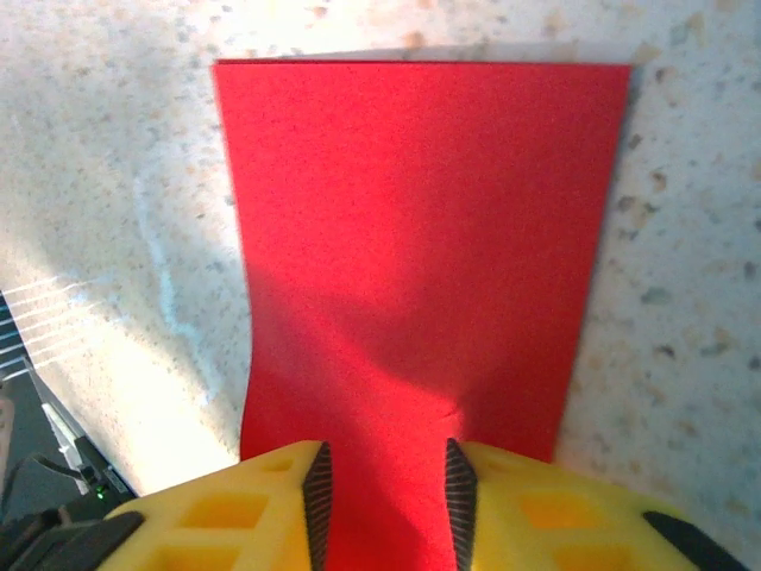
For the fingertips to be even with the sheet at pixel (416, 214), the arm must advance 15 millimetres.
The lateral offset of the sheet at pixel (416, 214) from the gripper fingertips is 5 millimetres to the right.
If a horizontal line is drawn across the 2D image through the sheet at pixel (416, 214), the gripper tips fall below it.
